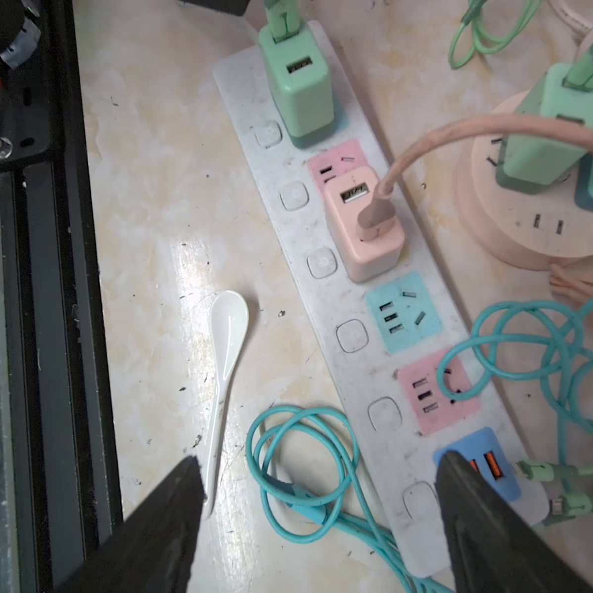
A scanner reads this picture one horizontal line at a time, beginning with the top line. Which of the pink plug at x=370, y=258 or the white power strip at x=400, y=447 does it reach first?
the pink plug

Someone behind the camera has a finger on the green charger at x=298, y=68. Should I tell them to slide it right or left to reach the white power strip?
right

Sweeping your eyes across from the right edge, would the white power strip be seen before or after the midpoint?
before

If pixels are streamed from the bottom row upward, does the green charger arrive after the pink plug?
yes

